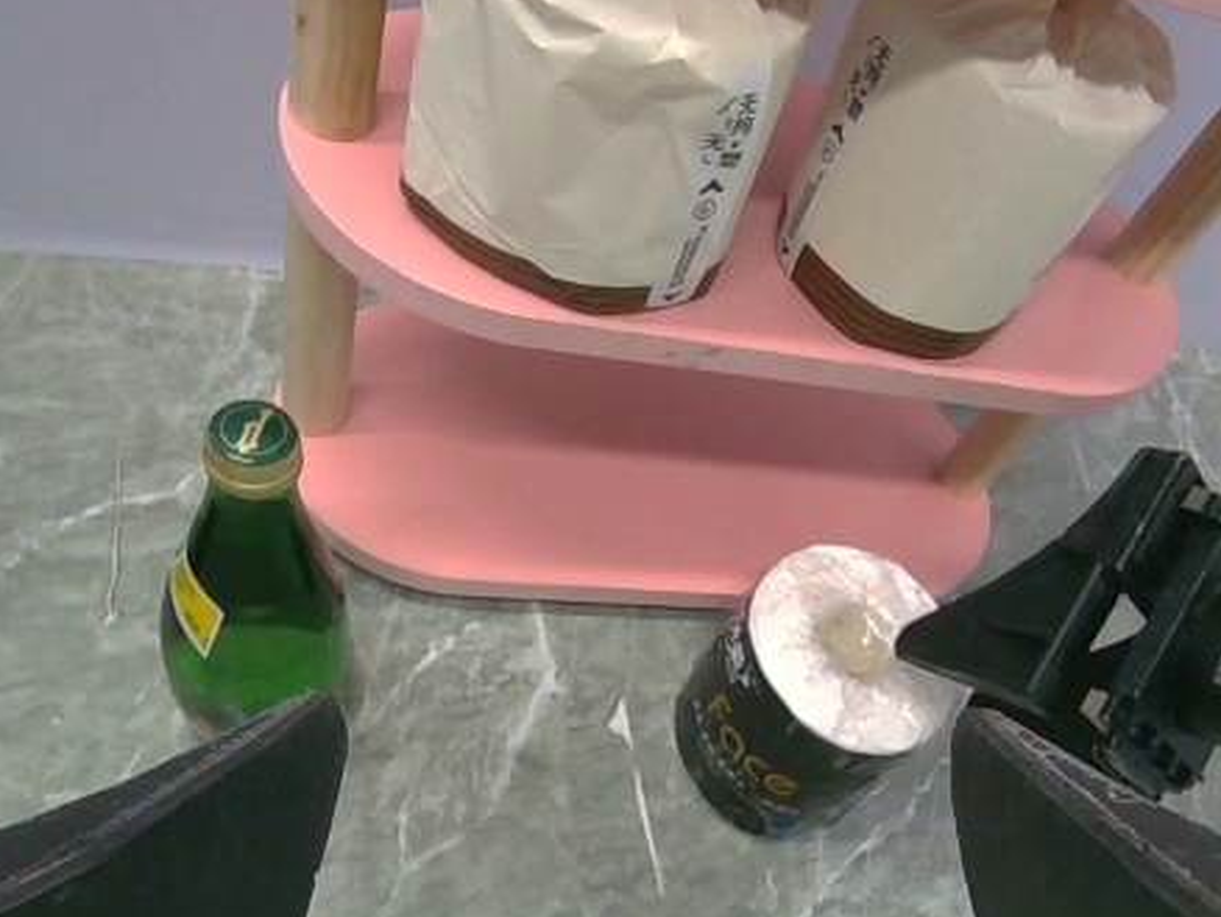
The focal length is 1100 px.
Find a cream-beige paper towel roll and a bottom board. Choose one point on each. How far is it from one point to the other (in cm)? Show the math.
Cream-beige paper towel roll: pixel (606, 65), depth ≈ 29.8 cm
Bottom board: pixel (494, 469), depth ≈ 54.5 cm
Difference in the image plane ≈ 11.0 cm
Depth difference = 54.5 - 29.8 = 24.7 cm
Straight-line distance = sqrt(difference in the image plane^2 + depth difference^2) = sqrt(11.0^2 + 24.7^2) = 27.0 cm
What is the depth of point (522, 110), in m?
0.316
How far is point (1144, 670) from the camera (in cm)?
36.2
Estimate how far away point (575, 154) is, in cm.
32.4
